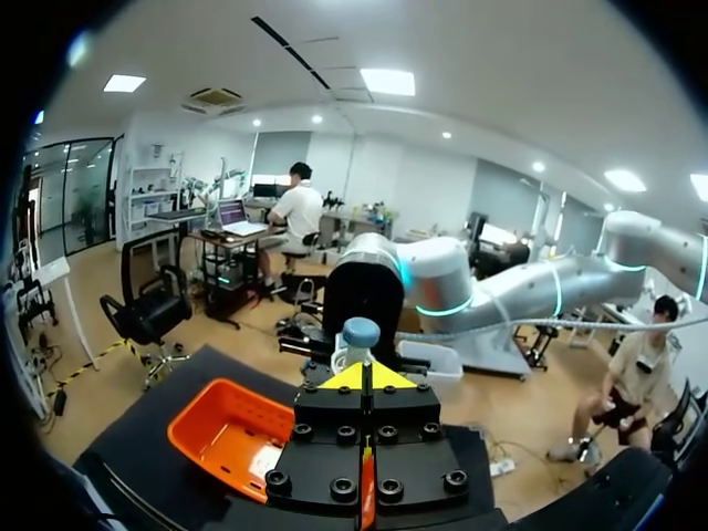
Can you estimate how far the surface at (x=217, y=441) is from the surface at (x=252, y=301), in metres? Tell me briefly.
Best guess: 2.11 metres.

Please tell me the depth of the surface at (x=397, y=211) as seen from the camera. In metres, please. Tell me briefly.
That's 4.27 metres.

Say the depth of the surface at (x=464, y=152). In metres, please. Tell me briefly.
It's roughly 4.07 metres from the lens.

How far away from the viewer does the surface at (x=563, y=218) sit, in metres? Tell me briefly.
3.97 metres from the camera.

